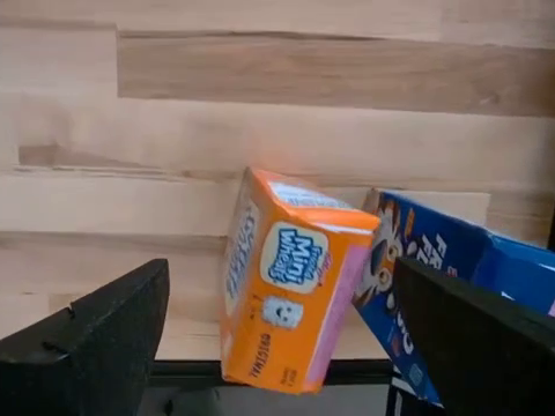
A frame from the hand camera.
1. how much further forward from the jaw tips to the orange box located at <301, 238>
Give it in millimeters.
22
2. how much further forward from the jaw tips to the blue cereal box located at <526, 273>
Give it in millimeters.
25
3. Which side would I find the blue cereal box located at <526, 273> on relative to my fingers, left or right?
right
